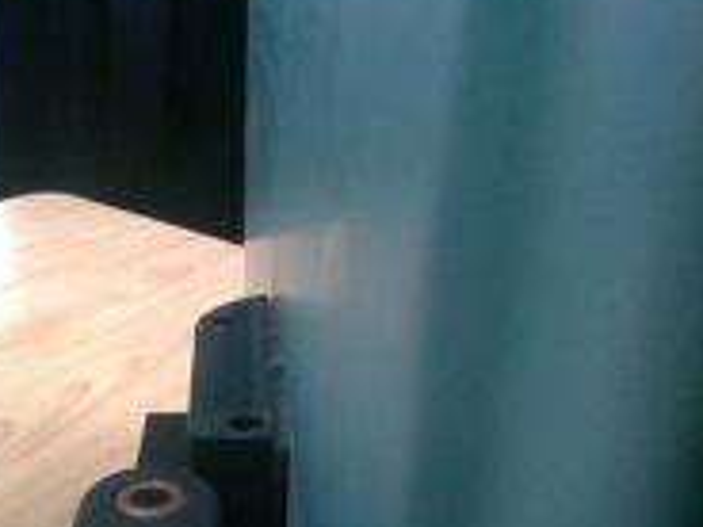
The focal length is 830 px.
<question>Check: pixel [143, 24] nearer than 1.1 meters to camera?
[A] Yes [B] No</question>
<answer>B</answer>
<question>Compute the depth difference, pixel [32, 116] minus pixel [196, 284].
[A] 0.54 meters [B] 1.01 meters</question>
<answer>B</answer>
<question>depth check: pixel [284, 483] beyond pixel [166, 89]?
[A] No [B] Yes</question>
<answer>A</answer>
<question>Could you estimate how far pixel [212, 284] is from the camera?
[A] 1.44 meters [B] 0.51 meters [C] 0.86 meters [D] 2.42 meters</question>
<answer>B</answer>
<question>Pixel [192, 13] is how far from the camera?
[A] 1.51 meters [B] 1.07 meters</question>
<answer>A</answer>
